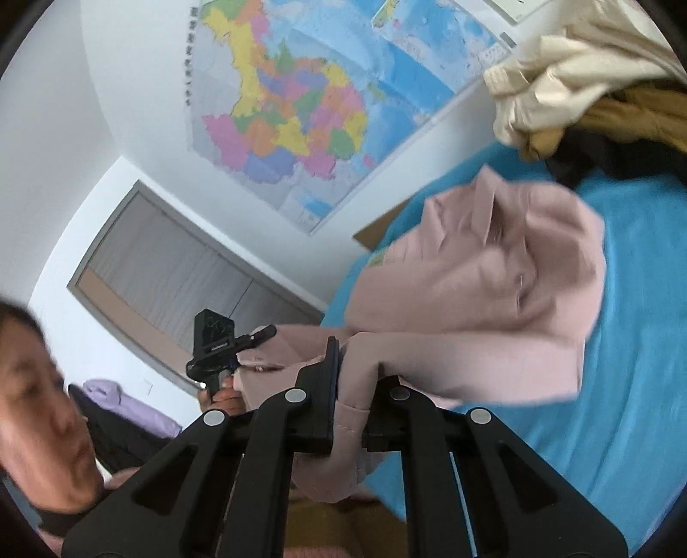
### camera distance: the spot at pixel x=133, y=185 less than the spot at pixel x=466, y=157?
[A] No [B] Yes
[A] No

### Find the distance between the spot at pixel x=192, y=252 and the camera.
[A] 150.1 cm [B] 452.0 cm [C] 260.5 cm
[A] 150.1 cm

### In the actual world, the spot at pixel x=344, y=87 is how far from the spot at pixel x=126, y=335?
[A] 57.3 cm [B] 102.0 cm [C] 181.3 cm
[C] 181.3 cm

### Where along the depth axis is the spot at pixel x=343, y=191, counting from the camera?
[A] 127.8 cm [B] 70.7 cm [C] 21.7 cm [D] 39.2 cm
[B] 70.7 cm

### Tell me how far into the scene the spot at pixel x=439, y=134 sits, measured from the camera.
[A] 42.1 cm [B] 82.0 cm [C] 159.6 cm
[A] 42.1 cm

